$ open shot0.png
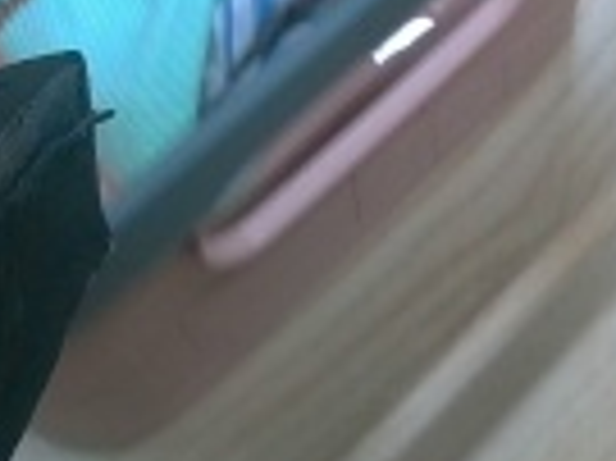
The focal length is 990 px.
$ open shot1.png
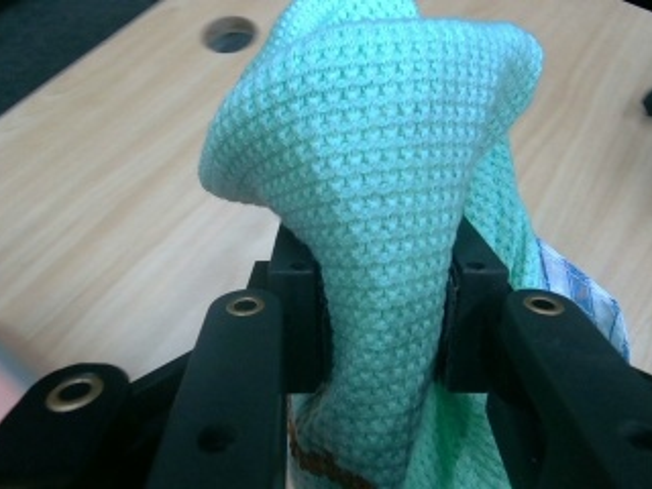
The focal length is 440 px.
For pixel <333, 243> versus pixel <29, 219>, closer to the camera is pixel <333, 243>.
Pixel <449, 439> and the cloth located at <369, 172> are 6.3 cm apart.
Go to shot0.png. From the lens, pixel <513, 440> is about 20.7 cm away.
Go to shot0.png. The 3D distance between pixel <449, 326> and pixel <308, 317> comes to 3.2 cm.
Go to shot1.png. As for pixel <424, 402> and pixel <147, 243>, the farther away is pixel <147, 243>.
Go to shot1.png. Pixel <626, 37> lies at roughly 38.2 cm from the camera.
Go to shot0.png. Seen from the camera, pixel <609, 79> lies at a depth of 24.0 cm.
